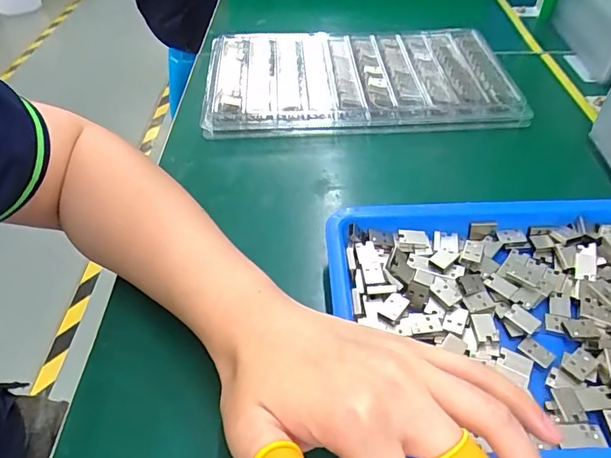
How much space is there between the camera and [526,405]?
19.1 cm

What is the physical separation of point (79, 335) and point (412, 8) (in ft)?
3.471

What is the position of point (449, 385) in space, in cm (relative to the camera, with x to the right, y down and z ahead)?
(5.7, 6.2, 18.9)

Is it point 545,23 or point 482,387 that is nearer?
point 482,387

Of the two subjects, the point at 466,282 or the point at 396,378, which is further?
the point at 466,282

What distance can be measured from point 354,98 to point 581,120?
21.2cm

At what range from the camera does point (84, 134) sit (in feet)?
1.079

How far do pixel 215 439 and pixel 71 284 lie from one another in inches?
45.51

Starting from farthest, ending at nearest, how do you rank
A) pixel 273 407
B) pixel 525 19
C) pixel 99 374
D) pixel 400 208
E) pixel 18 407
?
1. pixel 525 19
2. pixel 18 407
3. pixel 400 208
4. pixel 99 374
5. pixel 273 407

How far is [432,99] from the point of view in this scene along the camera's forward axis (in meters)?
0.445

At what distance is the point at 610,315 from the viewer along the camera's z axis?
0.908 ft

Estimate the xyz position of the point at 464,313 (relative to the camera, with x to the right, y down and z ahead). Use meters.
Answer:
(0.093, 0.049, 0.279)

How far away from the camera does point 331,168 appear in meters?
0.402

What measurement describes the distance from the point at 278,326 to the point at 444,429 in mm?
84

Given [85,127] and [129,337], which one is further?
[85,127]

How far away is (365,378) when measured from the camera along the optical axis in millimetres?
184

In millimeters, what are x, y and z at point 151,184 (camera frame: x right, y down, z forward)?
(-101, -29, 311)

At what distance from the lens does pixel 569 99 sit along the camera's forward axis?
18.63 inches

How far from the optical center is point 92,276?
1265 mm

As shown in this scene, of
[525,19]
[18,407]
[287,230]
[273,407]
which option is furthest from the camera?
[525,19]

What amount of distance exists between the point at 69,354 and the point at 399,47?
3.493ft

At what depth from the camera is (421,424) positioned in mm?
177

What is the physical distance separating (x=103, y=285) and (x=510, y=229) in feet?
3.780
